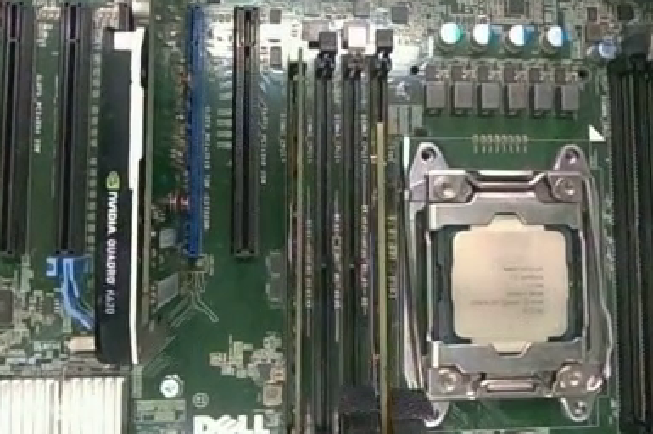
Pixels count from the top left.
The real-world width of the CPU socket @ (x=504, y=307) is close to 7.5 centimeters.
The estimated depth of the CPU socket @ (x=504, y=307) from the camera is 24.2 centimeters.
